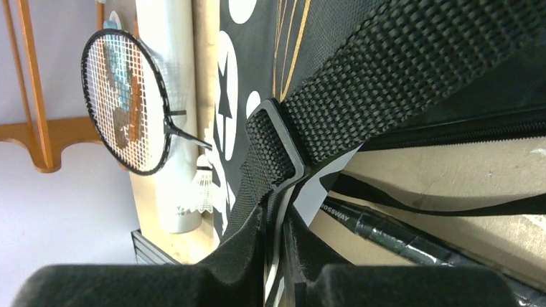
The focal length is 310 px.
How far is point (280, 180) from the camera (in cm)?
11.9
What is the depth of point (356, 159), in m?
0.275
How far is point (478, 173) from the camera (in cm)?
20.9
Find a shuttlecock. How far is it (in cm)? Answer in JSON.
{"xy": [199, 190], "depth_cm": 41.9}
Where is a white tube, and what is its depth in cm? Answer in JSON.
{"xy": [163, 14], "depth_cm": 36.1}
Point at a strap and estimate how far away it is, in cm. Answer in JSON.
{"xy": [425, 44], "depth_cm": 8.4}
